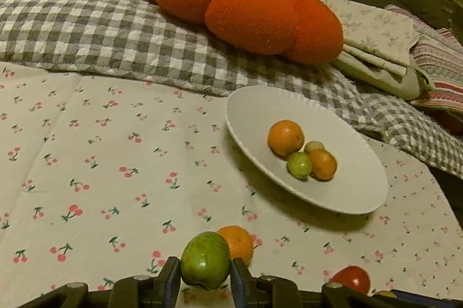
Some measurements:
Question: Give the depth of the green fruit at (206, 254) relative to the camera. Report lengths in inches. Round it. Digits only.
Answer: 6

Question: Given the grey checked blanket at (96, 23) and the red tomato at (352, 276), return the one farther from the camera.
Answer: grey checked blanket

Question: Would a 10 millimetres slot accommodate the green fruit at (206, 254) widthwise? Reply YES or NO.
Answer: NO

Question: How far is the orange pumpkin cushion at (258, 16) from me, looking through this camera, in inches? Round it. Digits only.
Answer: 13

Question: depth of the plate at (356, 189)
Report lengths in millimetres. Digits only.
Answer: 316

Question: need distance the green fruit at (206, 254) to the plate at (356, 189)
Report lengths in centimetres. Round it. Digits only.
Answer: 24

